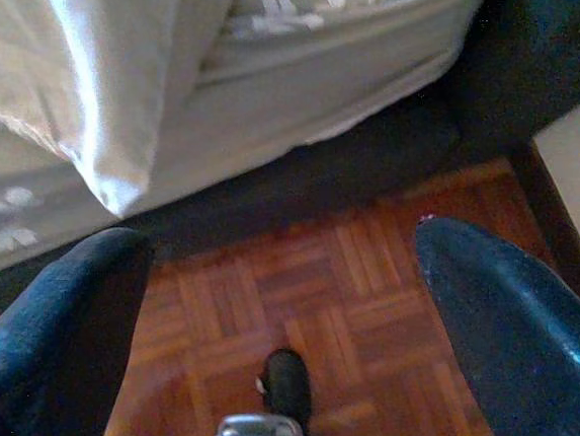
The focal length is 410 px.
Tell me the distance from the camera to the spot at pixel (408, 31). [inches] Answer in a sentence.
The distance from the camera to the spot at pixel (408, 31) is 13 inches.

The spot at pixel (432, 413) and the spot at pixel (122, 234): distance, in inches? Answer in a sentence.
Measured point to point, the spot at pixel (432, 413) and the spot at pixel (122, 234) are 27 inches apart.

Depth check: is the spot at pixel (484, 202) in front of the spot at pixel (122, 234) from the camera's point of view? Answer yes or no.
No

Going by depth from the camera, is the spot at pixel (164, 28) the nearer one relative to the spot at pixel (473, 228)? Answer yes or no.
No

